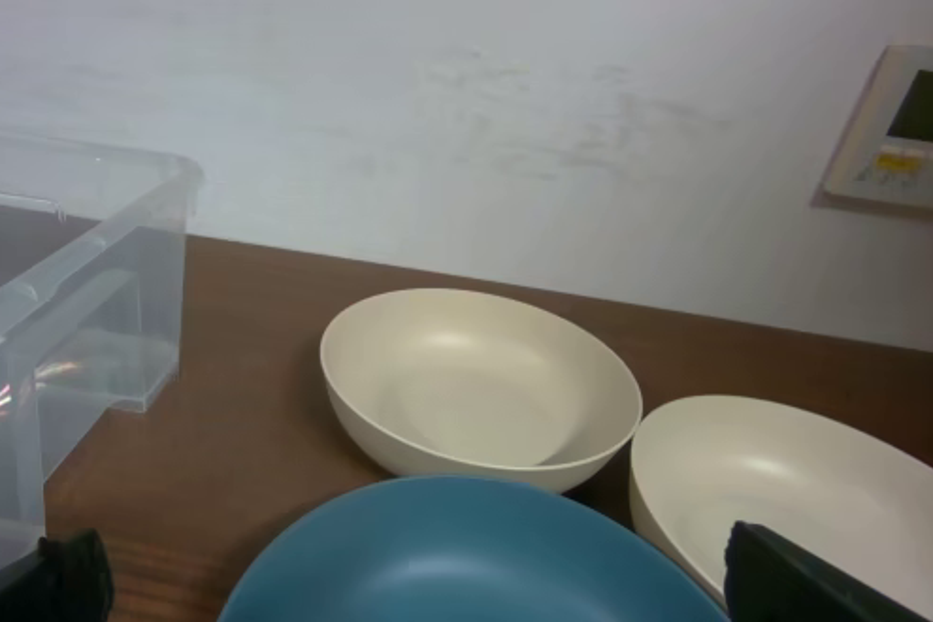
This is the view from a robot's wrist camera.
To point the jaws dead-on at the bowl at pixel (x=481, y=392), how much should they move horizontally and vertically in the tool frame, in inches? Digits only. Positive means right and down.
(2, 6)
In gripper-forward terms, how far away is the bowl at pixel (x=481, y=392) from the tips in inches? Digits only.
12
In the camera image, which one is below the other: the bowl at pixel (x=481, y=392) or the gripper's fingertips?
the gripper's fingertips
